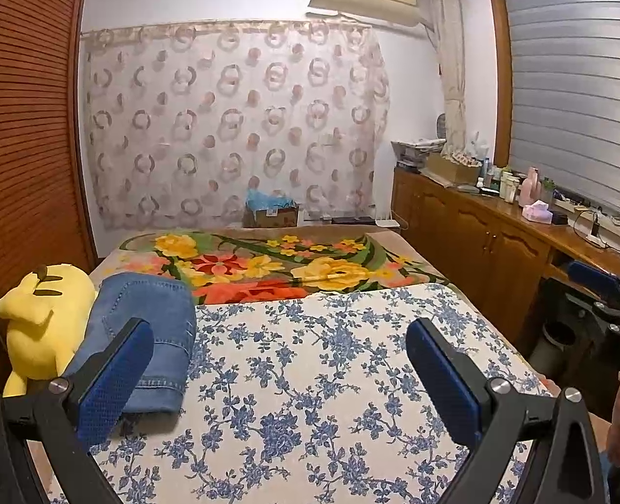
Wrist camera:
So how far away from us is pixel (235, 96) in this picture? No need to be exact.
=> The range from the camera to pixel (235, 96) is 177 centimetres.
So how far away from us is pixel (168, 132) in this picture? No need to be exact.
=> The range from the camera to pixel (168, 132) is 174 centimetres.
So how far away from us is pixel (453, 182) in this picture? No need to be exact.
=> The range from the camera to pixel (453, 182) is 169 centimetres.
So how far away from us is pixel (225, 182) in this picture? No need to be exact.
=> The range from the camera to pixel (225, 182) is 197 centimetres.
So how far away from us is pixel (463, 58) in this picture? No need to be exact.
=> The range from the camera to pixel (463, 58) is 169 centimetres.
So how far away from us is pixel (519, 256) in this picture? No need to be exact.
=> The range from the camera to pixel (519, 256) is 120 centimetres.
